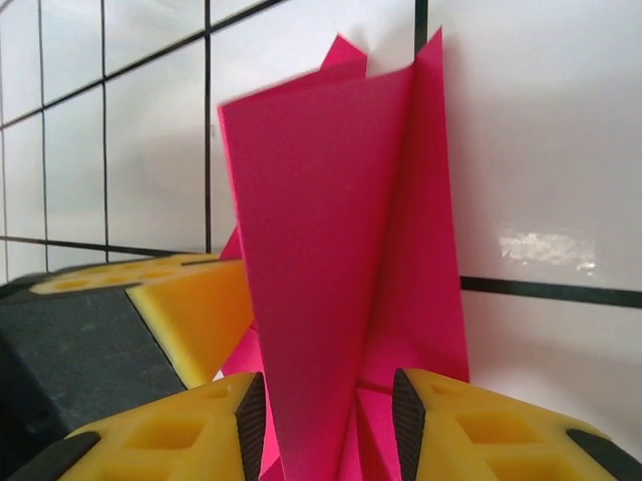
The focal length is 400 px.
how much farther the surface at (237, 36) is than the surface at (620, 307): 0.073 m.
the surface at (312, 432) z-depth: 0.106 m.
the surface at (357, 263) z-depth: 0.099 m.
